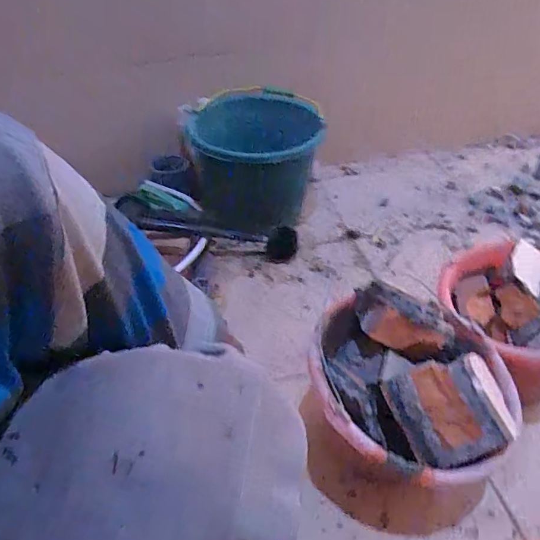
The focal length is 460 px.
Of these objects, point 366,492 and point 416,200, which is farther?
point 416,200

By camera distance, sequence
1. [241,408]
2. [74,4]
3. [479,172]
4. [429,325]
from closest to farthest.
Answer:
[241,408] < [429,325] < [74,4] < [479,172]

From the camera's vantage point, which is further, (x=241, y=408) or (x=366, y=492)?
(x=366, y=492)

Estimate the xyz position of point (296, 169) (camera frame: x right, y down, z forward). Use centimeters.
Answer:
(4.9, -18.6, 85.5)

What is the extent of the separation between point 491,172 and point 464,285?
0.640m

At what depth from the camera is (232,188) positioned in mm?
976

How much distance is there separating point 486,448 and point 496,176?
2.875ft

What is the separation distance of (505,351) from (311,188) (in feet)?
2.253

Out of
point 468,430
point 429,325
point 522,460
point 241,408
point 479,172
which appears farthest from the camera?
point 479,172

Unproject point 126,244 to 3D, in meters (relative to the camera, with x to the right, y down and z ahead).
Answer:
(-0.085, -0.015, 0.272)

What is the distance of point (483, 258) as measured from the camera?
0.734m

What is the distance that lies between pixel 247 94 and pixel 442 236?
1.728ft

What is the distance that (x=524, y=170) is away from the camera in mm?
1183

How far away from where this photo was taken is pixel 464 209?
3.491 feet

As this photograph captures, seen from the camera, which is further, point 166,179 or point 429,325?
point 166,179

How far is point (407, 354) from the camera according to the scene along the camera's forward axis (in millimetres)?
559

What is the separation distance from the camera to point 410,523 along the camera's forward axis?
1.852 feet

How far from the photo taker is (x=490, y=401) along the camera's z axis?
484mm

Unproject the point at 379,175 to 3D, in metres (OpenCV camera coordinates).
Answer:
(0.281, -0.242, 1.184)

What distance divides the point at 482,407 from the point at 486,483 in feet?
0.587

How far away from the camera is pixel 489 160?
1233 millimetres

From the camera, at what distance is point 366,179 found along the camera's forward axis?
3.859 ft

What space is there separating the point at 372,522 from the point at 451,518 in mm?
97
